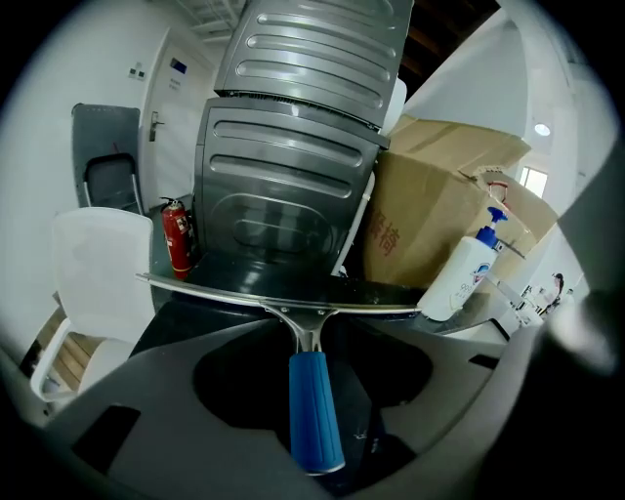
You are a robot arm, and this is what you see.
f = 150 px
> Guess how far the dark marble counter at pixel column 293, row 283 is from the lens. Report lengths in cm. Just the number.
16.2
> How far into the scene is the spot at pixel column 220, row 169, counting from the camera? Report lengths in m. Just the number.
0.360
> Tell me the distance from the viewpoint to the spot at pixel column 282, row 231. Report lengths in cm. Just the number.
47.7
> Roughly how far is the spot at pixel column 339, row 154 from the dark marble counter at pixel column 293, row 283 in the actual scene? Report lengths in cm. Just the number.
37.4
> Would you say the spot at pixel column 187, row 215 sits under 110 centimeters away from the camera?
Yes.
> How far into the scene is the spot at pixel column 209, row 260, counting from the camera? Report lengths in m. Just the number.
0.158
